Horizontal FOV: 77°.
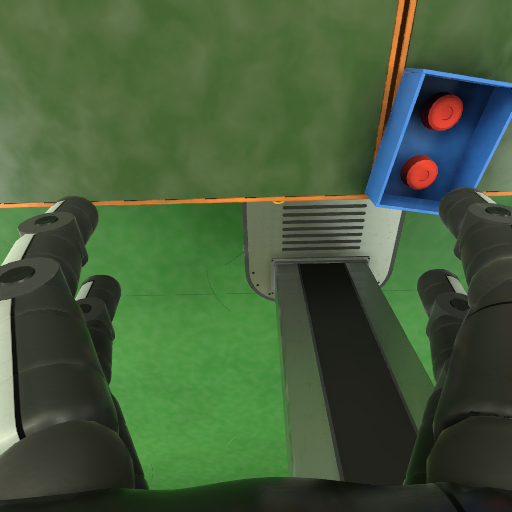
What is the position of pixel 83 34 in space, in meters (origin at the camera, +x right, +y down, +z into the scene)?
(-0.151, -0.193, 0.282)

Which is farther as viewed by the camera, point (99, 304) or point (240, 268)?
point (240, 268)

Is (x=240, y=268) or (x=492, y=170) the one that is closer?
(x=492, y=170)

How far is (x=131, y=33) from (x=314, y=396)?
0.579 m

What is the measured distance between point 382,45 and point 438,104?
0.073m

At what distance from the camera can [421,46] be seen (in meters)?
0.286

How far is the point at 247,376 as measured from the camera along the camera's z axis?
5.349ft

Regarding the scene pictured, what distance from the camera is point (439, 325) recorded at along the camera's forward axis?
114mm

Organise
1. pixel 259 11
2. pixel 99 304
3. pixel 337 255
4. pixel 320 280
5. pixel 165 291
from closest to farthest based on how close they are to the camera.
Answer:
1. pixel 99 304
2. pixel 259 11
3. pixel 320 280
4. pixel 337 255
5. pixel 165 291

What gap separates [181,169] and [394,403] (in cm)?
52.4

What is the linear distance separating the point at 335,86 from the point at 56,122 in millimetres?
273

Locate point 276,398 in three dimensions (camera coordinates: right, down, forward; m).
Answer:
(0.109, 0.760, 1.721)

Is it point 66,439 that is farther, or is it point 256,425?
point 256,425

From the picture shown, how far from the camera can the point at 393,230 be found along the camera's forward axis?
924 mm

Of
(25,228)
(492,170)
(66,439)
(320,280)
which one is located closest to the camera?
(66,439)

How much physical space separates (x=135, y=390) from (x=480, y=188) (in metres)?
1.778

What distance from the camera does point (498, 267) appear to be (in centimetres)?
7.5

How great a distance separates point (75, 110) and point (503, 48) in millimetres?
398

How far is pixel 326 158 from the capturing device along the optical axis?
0.337m

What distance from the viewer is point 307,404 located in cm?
56.8

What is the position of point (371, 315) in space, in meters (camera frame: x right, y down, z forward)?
(0.272, 0.140, 0.760)

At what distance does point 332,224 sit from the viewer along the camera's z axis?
915 millimetres

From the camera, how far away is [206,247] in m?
1.244
